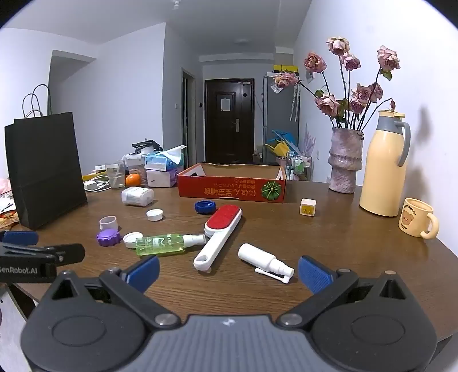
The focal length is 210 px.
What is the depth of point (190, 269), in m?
0.332
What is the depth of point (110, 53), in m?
2.423
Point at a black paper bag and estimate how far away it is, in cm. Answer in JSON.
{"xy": [50, 172], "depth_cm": 46.9}
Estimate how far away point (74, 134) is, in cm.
55.2
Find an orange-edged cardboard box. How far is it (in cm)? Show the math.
Location: (205, 180)
Edges: (177, 179), (285, 184)
Apparent size = sqrt((285 - 177)**2 + (184 - 179)**2) = 108 px
Actual size ~ 32.6 cm
Depth = focal length * actual size / apparent size = 210 * 32.6 / 108 = 63.4 cm
